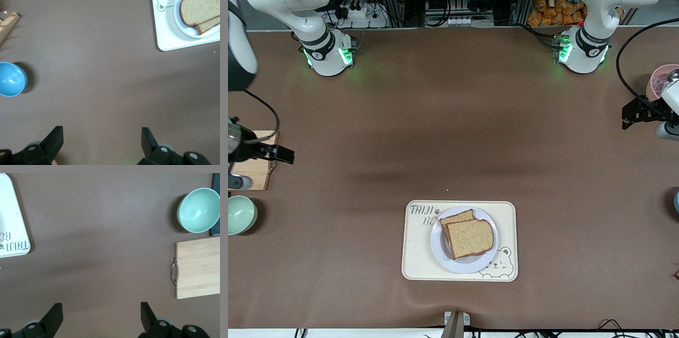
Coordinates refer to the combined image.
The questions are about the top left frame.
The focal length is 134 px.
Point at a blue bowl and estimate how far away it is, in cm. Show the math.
Position in the image: (11, 79)
Endpoints: (13, 64), (13, 96)
Size in the image = 96 - 64 = 32 px
Physical size ≈ 12.8 cm
Depth = focal length · physical size / size in the image = 134 · 12.8 / 32 = 53.6 cm
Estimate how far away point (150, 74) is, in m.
0.568
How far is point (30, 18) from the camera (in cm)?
51.8
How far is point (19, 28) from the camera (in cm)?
52.4
